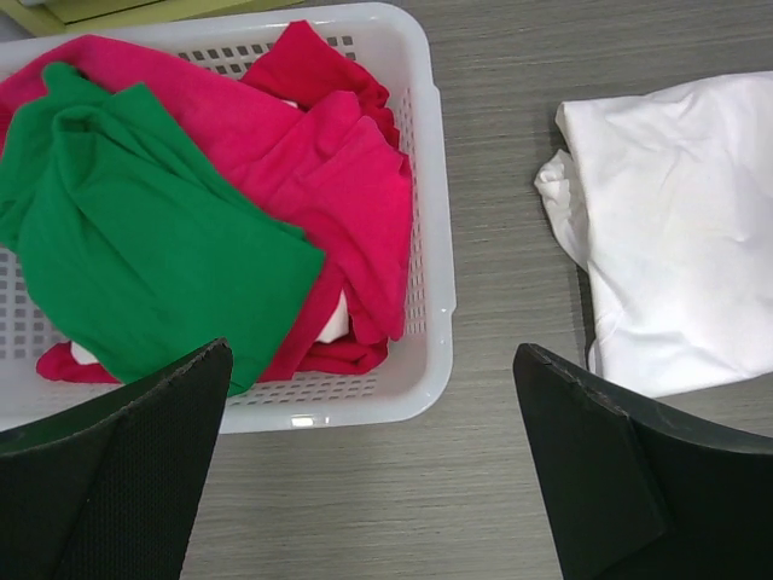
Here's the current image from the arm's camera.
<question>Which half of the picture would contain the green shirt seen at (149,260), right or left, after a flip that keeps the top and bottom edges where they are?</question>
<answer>right</answer>
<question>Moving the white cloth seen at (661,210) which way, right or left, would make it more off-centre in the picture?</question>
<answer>right</answer>
